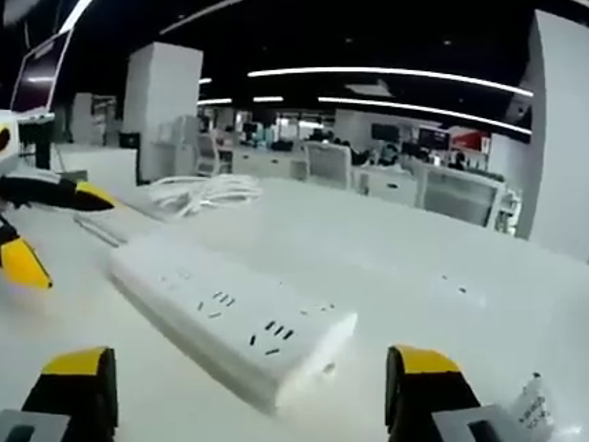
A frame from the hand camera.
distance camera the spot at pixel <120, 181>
1.86 m

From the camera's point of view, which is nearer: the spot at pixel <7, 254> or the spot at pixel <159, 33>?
the spot at pixel <7, 254>

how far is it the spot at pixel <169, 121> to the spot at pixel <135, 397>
4.86 m

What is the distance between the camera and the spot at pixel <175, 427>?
0.11 m

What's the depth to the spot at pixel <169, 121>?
4.23 m

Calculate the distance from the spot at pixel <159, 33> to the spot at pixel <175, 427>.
5.22 m

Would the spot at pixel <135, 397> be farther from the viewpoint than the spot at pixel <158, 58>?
no

